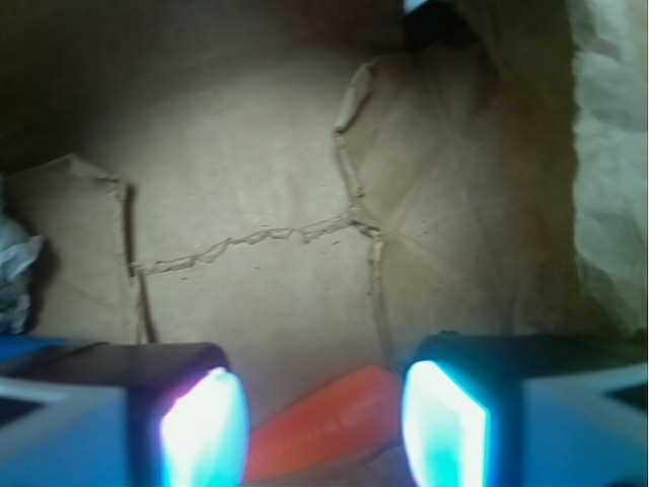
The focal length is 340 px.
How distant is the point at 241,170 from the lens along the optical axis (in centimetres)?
15.2

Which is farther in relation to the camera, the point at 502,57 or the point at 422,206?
the point at 422,206

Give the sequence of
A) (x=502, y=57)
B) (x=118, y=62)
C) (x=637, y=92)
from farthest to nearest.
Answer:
(x=118, y=62) > (x=502, y=57) > (x=637, y=92)

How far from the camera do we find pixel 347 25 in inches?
5.66

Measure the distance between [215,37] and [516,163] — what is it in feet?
0.455

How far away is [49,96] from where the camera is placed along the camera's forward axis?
0.134 metres

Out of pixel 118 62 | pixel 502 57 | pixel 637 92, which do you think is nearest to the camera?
pixel 637 92

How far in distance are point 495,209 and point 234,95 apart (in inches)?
5.03

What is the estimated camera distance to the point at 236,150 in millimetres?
152

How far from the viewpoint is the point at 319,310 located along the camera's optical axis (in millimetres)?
150

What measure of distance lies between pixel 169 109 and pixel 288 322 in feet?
0.363

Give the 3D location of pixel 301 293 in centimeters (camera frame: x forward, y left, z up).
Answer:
(15.0, 0.3, -2.0)

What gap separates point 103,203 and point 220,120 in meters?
0.064

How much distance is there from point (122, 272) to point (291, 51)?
0.125 m

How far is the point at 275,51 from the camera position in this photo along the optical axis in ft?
0.482

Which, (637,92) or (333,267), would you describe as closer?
(637,92)

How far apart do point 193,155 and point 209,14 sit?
2.30 inches

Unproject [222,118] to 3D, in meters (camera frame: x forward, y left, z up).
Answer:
(0.151, 0.039, 0.059)

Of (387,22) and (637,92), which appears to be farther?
(387,22)

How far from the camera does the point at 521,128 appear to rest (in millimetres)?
131

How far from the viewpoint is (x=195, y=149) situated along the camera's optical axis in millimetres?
151

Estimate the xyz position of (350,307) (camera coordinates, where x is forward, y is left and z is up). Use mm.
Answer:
(150, -19, -27)

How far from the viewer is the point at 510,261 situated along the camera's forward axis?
0.477ft
